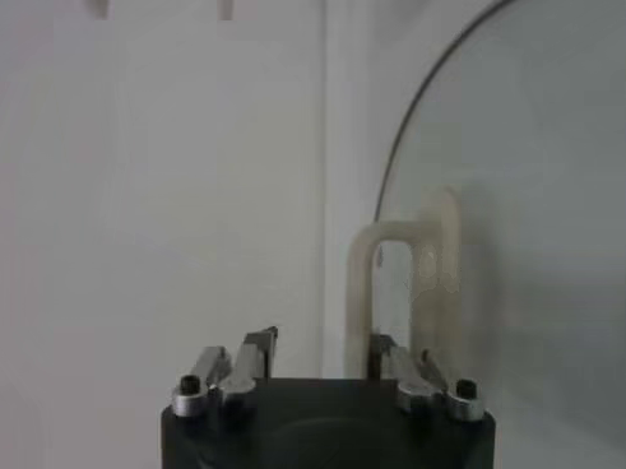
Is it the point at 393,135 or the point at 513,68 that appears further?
the point at 393,135

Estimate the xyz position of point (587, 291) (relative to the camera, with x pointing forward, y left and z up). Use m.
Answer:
(0.157, -0.101, -0.021)

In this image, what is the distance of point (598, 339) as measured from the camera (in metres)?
0.152

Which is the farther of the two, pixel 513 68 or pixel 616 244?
pixel 513 68

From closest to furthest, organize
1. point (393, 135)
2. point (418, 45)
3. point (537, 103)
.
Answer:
point (537, 103) → point (418, 45) → point (393, 135)

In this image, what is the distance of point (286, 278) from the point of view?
501 mm

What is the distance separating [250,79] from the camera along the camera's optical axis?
1.655ft

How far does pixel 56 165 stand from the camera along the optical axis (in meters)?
0.463

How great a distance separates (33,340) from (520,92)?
51.5 centimetres

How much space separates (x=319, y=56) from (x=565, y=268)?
431 millimetres

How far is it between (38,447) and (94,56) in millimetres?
445

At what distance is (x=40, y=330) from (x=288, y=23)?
461 mm

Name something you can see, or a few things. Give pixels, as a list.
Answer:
- handle (403, 287)

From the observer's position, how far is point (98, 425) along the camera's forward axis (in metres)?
0.461

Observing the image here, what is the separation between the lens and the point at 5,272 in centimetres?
45.0

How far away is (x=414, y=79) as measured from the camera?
281 millimetres

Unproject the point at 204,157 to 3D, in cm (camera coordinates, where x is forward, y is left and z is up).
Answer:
(49.2, 12.8, 9.0)

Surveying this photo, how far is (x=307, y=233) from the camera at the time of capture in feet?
1.663
